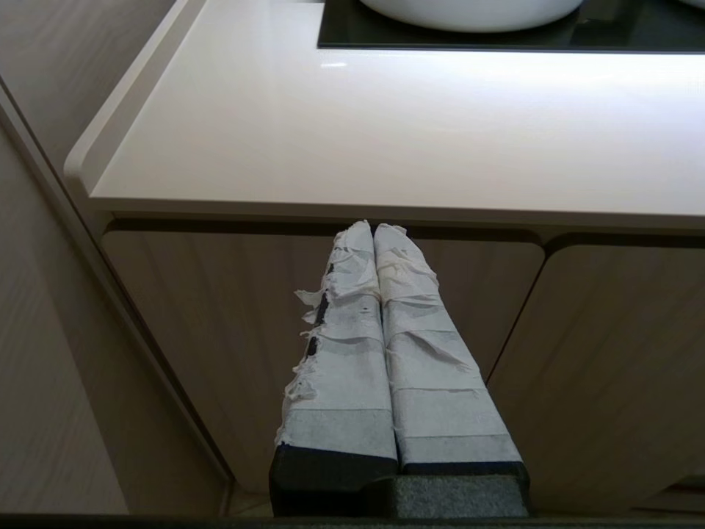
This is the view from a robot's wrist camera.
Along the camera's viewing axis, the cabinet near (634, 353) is 55.7 cm out.
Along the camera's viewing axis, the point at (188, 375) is 63.9 cm out.
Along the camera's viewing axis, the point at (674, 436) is 72.1 cm out.
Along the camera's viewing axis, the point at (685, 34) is 60.9 cm out.
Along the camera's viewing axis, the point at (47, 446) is 45.4 cm out.
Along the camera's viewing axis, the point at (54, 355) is 46.3 cm out.
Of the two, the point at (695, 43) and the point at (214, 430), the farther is the point at (214, 430).
